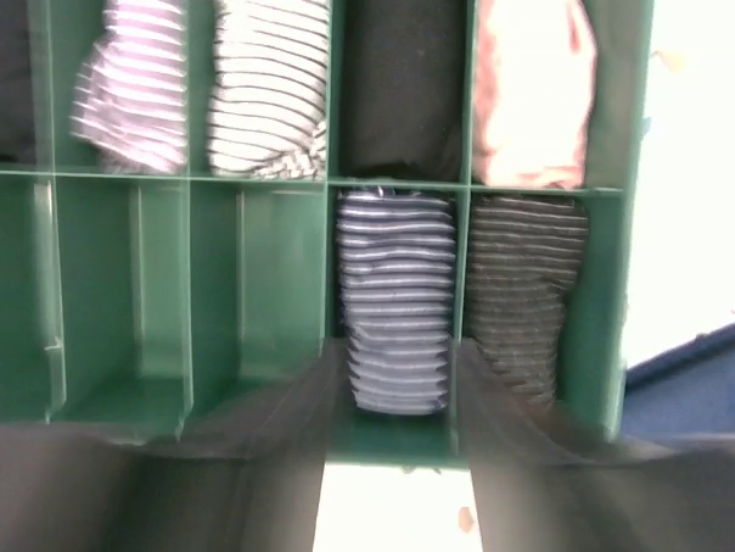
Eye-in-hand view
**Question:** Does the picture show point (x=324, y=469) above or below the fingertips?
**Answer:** In the picture, point (x=324, y=469) is below the fingertips.

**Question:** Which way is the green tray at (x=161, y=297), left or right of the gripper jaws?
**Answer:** From what I can see, left.

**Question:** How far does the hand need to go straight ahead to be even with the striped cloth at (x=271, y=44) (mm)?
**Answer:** 128 mm along the approach axis.

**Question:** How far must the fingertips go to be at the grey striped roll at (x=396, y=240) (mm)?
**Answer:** 67 mm, roughly.

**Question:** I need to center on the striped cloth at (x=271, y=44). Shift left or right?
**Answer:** It's left for the striped cloth at (x=271, y=44).

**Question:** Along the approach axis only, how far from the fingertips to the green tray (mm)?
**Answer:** About 87 mm, forward only.

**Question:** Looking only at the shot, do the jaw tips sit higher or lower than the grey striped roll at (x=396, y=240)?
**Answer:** The jaw tips are lower in the shot.

